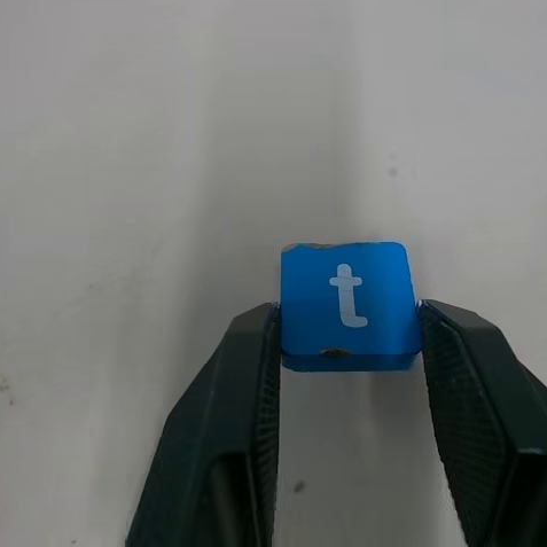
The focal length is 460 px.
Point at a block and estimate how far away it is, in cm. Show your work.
Position in the image: (349, 303)
Endpoints: (281, 309), (415, 305)
Size in the image = sqrt((415 - 281)^2 + (309 - 305)^2) = 134 px
Physical size ≈ 2.9 cm
Distance = focal length * physical size / size in the image = 460 * 2.9 / 134 = 10.0 cm
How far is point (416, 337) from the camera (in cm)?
9.5
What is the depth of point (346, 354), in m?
0.093
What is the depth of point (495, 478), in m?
0.062
